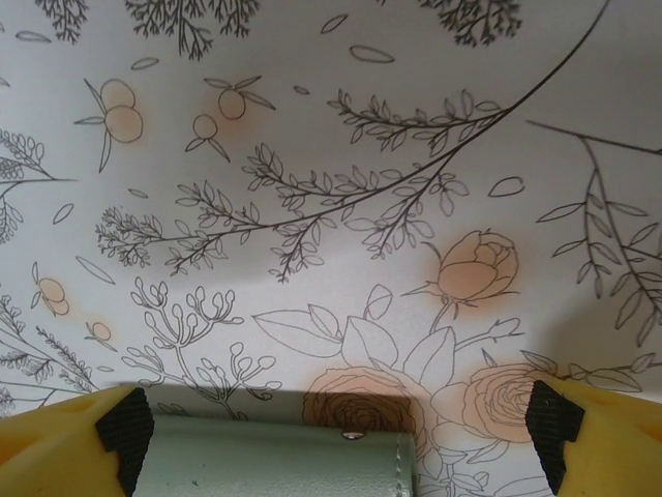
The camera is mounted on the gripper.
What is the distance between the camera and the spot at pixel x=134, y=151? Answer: The camera's distance to the spot at pixel x=134, y=151 comes out to 0.10m.
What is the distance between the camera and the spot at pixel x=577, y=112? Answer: The camera's distance to the spot at pixel x=577, y=112 comes out to 0.08m.
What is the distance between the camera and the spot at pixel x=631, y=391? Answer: The camera's distance to the spot at pixel x=631, y=391 comes out to 0.09m.
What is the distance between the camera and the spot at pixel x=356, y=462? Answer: The camera's distance to the spot at pixel x=356, y=462 comes out to 0.11m.
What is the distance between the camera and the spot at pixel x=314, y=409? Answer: The camera's distance to the spot at pixel x=314, y=409 comes out to 0.12m.
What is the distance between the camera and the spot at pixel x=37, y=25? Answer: The camera's distance to the spot at pixel x=37, y=25 comes out to 0.10m.
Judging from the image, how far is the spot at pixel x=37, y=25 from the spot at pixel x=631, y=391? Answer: The segment joining the spot at pixel x=37, y=25 and the spot at pixel x=631, y=391 has a length of 0.17m.
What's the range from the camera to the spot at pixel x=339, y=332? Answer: Seen from the camera, the spot at pixel x=339, y=332 lies at a depth of 0.11m.
